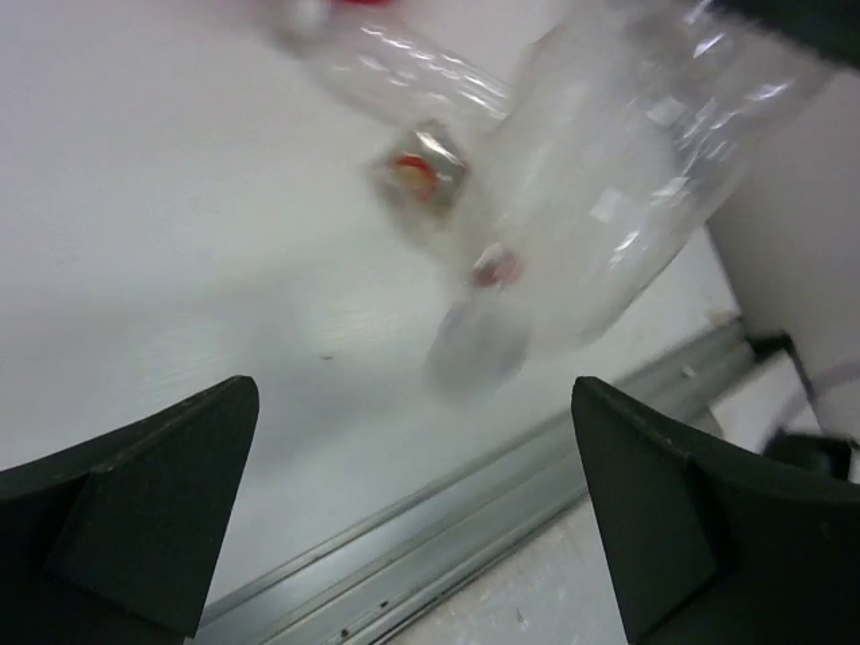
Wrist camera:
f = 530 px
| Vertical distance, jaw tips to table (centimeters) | 22.5 |
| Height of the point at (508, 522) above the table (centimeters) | 0.0 |
